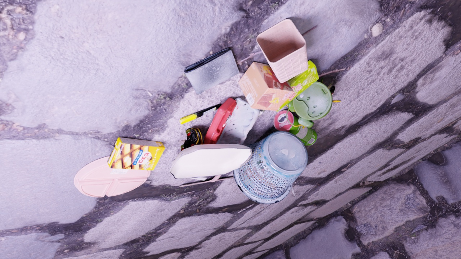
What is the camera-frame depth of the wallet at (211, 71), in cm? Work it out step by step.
Edge pixels: (189, 81), (234, 58)
Actual size across the view ≈ 12.1 cm
Size in pixels = √((234 - 189)² + (81 - 58)²) = 51 px
Focal length ≈ 330 px
Distance from the camera = focal length · actual size / size in pixels = 330 · 12.1 / 51 = 78.3 cm
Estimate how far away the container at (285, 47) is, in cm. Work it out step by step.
Edge pixels: (271, 26), (299, 74)
Actual size across the view ≈ 13.0 cm
Size in pixels = √((299 - 271)² + (74 - 26)²) = 56 px
Distance from the camera = focal length · actual size / size in pixels = 330 · 13.0 / 56 = 76.6 cm
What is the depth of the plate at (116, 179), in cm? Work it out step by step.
Edge pixels: (77, 189), (150, 171)
Actual size across the view ≈ 23.0 cm
Size in pixels = √((150 - 77)² + (189 - 171)²) = 75 px
Distance from the camera = focal length · actual size / size in pixels = 330 · 23.0 / 75 = 101.2 cm
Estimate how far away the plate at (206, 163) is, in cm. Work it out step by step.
Edge pixels: (172, 163), (250, 156)
Actual size across the view ≈ 23.2 cm
Size in pixels = √((250 - 172)² + (163 - 156)²) = 78 px
Distance from the camera = focal length · actual size / size in pixels = 330 · 23.2 / 78 = 98.2 cm
